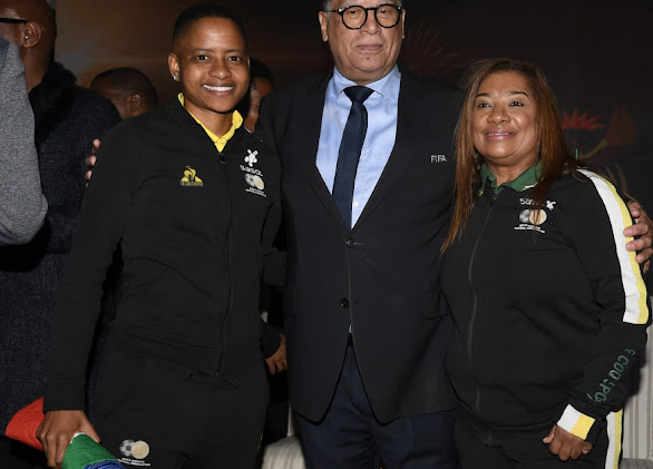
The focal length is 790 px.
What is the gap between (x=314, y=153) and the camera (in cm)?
213

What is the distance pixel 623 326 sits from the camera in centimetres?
180

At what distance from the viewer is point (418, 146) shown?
6.80ft

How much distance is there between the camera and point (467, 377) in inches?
76.3

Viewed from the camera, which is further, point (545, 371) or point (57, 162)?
point (57, 162)

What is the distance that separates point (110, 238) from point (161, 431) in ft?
1.47

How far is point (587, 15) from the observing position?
4.55 meters

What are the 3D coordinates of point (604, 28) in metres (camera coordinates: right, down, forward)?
(1.61, -1.20, 4.53)

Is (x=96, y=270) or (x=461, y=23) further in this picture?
(x=461, y=23)

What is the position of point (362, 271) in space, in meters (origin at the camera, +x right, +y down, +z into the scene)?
(0.09, 0.09, 2.01)

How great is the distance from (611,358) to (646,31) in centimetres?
328

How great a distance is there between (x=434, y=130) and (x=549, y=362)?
0.68 metres

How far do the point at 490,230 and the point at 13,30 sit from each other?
1.55 metres

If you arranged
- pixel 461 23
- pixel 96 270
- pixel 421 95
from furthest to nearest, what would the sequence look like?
pixel 461 23
pixel 421 95
pixel 96 270

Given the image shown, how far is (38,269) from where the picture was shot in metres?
2.24

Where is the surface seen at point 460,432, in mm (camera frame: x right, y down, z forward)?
(340, 503, 1992)

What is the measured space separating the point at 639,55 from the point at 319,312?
10.8 feet

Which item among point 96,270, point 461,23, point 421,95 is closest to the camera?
point 96,270

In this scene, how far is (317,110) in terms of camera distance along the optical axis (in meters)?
2.21

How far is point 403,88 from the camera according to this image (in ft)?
7.15

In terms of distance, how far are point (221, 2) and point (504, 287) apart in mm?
3615

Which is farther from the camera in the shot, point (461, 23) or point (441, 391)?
point (461, 23)

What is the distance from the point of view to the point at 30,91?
238 cm
